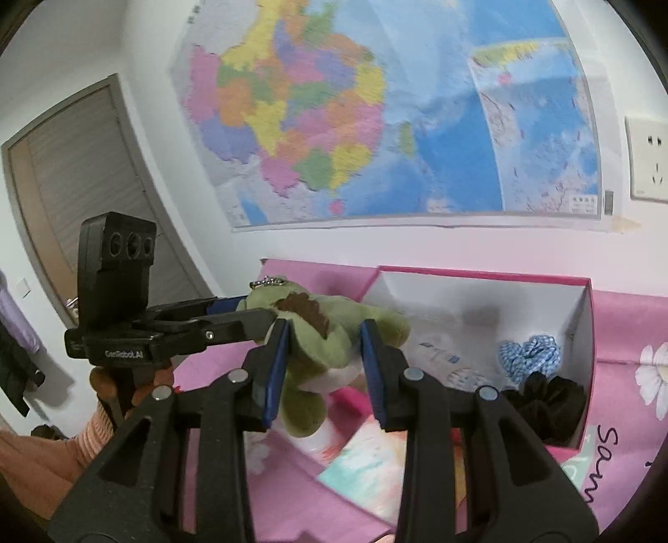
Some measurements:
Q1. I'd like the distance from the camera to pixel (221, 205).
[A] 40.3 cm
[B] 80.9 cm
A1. B

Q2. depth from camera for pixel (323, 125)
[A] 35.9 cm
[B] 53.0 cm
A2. A

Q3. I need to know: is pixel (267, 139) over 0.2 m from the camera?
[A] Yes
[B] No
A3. A

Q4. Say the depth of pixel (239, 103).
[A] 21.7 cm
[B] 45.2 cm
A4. B

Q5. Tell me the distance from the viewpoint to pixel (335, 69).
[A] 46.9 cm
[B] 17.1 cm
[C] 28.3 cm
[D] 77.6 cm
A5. C

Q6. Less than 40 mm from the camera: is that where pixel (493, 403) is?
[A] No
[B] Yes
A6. A

